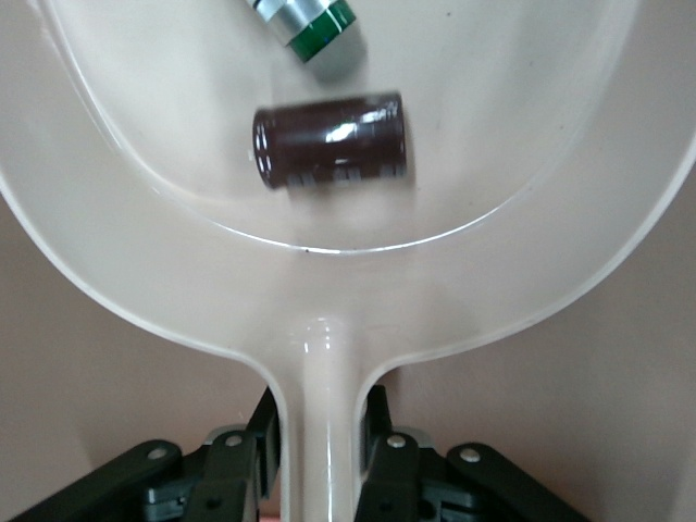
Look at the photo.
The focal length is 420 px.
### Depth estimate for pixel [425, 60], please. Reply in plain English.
Close to 14.8 centimeters.

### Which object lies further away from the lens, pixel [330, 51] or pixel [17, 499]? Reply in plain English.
That would be pixel [17, 499].

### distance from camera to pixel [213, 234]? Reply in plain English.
17.3 centimeters or so.

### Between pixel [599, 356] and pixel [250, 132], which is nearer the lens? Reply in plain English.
Pretty sure it's pixel [250, 132].

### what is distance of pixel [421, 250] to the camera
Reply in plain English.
Pixel [421, 250] sits about 16.9 centimeters away.

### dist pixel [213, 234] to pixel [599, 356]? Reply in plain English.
Roughly 18.1 centimeters.

